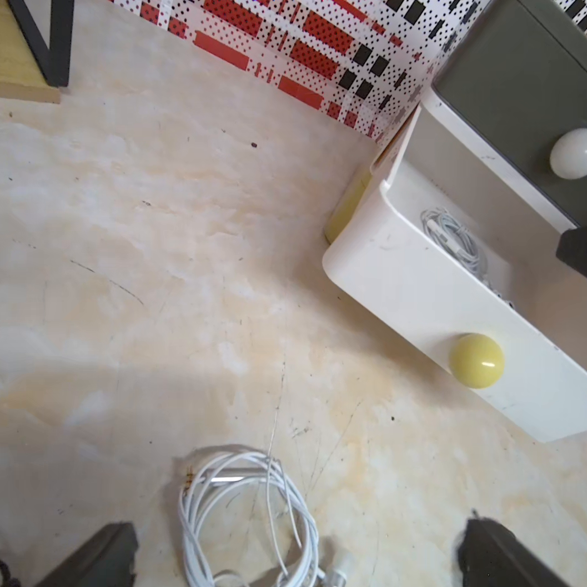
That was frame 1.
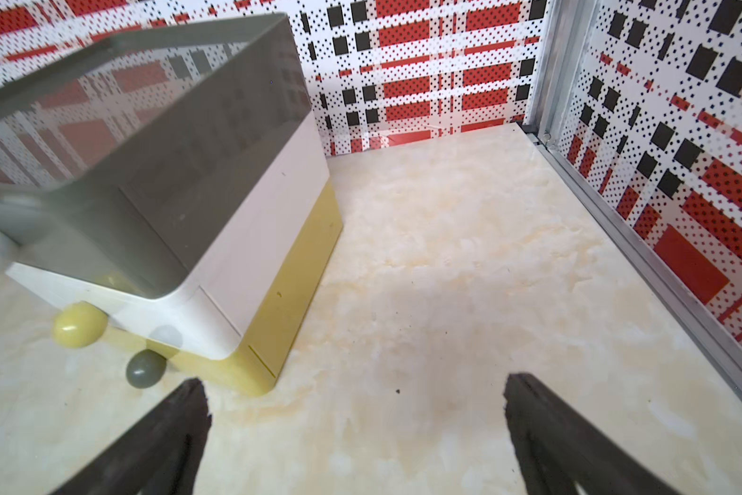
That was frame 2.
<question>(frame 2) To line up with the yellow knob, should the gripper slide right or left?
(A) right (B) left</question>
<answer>B</answer>
